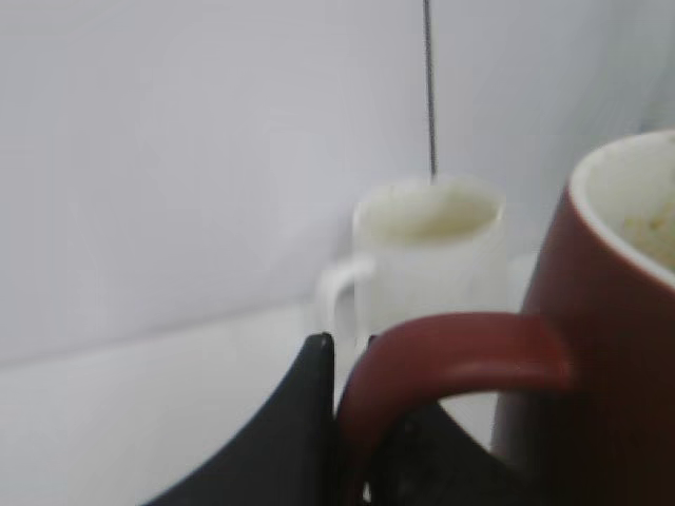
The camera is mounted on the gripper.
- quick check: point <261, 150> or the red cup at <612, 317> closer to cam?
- The red cup at <612, 317>.
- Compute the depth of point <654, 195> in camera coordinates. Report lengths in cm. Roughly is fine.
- 10 cm.
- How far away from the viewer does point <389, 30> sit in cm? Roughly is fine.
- 30 cm.
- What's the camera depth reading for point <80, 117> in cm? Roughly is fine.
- 29 cm.
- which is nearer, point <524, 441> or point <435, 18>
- Point <524, 441>.
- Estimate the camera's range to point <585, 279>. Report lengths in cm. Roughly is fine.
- 7 cm.
